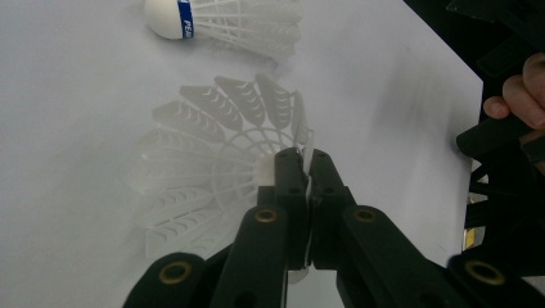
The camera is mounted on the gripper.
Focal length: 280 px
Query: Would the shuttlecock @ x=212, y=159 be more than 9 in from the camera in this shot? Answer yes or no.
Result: no
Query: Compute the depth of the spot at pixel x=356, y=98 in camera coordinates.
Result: around 8.6 in
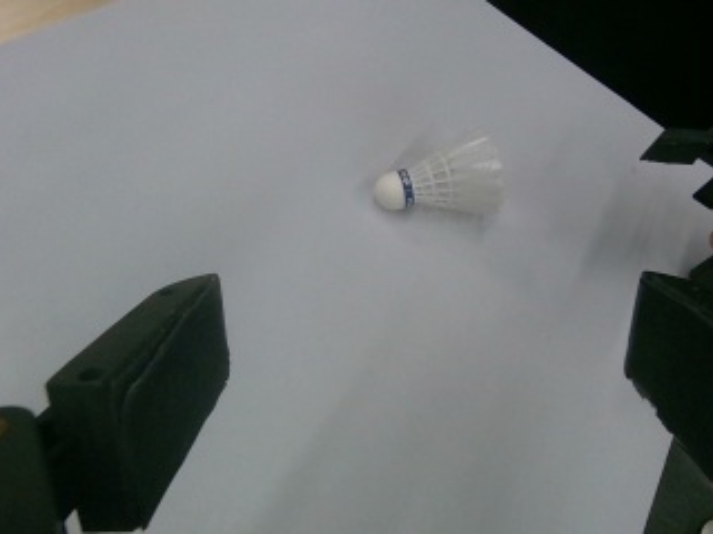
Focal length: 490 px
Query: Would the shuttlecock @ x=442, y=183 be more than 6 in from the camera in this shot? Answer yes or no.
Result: yes
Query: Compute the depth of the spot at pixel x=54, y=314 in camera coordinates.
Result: around 9.9 in
